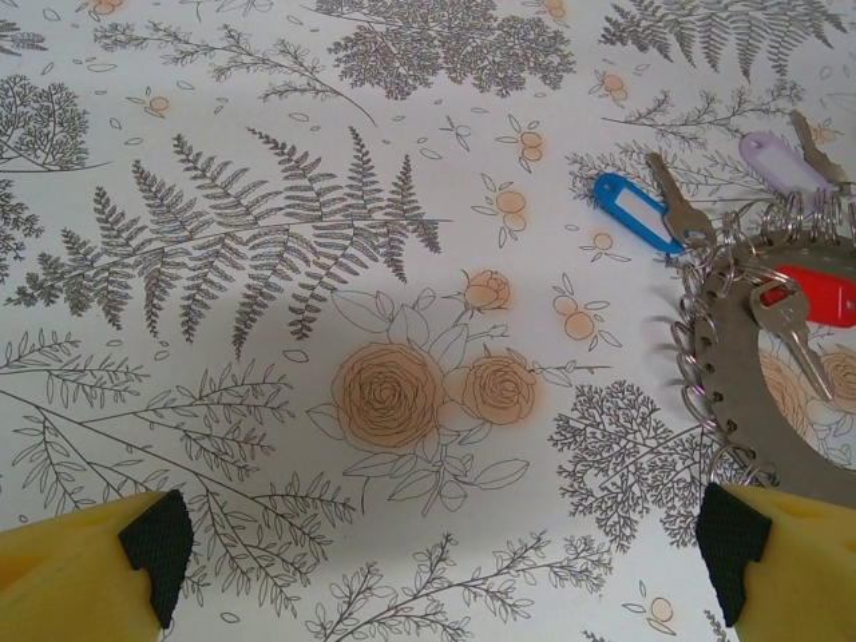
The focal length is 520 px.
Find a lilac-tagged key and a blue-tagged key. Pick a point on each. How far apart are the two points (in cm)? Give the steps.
Lilac-tagged key: pixel (783, 158), depth ≈ 25.5 cm
Blue-tagged key: pixel (631, 210), depth ≈ 23.1 cm
Offset in the image plane ≈ 9.1 cm
Depth offset = 25.5 - 23.1 = 2.4 cm
Straight-line distance = √(offset in the image plane² + depth offset²) = √(9.1² + 2.4²) = 9.4 cm
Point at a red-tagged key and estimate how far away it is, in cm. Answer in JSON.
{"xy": [813, 293], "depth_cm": 22.2}
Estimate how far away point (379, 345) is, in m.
0.19
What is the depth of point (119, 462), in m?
0.17
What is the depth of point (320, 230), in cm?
20.9
